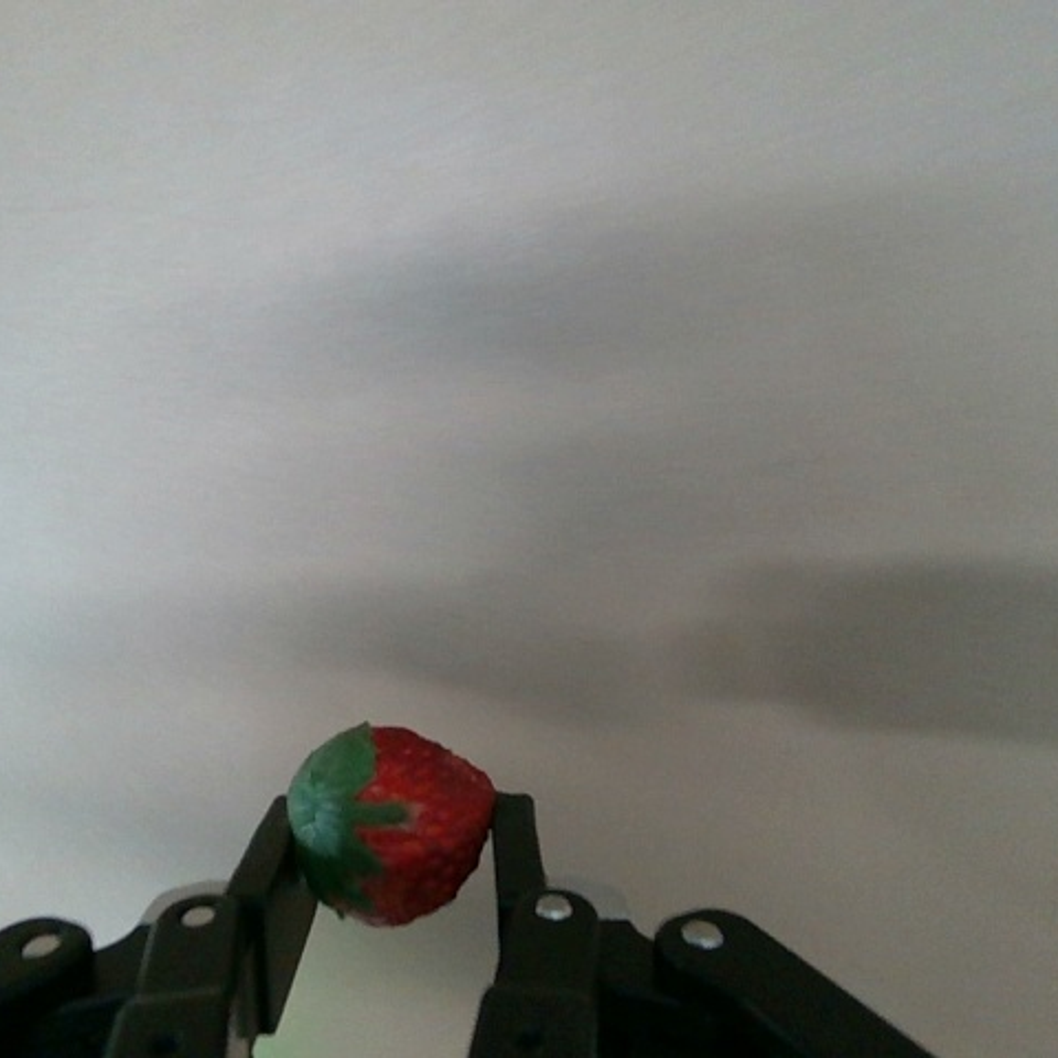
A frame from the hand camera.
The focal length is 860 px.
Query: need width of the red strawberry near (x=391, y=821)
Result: 3.3 cm
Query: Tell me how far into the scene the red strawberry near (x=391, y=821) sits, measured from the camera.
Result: 13.2 cm
